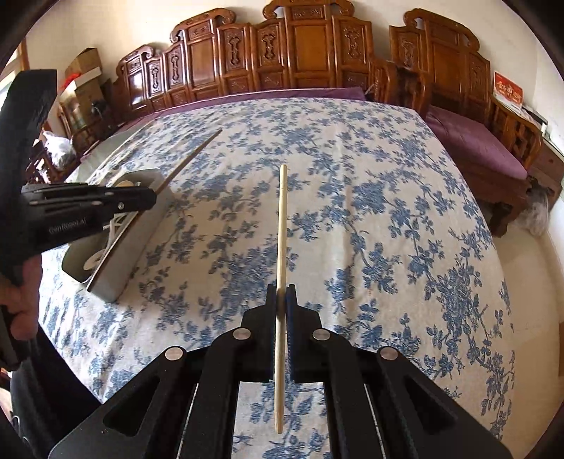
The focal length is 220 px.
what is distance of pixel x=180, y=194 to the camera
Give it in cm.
It's about 32.4 cm away.
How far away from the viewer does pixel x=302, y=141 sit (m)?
Roughly 0.378 m.
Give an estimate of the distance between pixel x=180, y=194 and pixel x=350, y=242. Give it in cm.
26.9 cm
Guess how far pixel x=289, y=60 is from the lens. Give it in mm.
Approximately 929 mm.
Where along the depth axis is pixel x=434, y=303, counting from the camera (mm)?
That's 171 mm.
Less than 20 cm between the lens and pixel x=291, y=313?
yes
